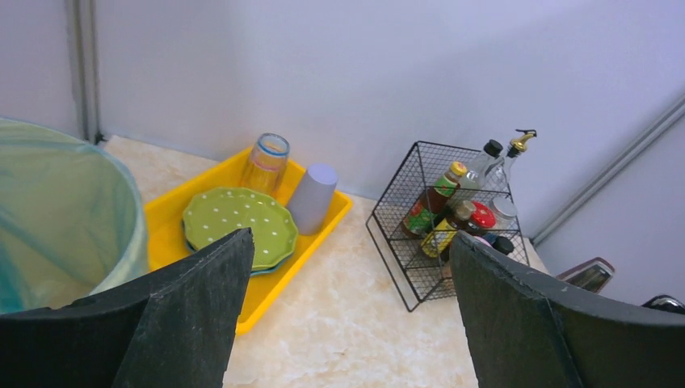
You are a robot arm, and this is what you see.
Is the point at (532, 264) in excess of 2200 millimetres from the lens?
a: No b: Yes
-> a
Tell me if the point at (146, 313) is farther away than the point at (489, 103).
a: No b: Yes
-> a
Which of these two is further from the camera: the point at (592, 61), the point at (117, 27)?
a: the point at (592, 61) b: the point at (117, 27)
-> a
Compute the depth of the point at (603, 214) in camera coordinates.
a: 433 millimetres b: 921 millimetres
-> b
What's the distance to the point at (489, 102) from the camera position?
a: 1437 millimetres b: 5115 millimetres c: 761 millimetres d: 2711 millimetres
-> c
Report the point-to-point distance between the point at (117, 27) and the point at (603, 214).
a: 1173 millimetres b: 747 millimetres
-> a
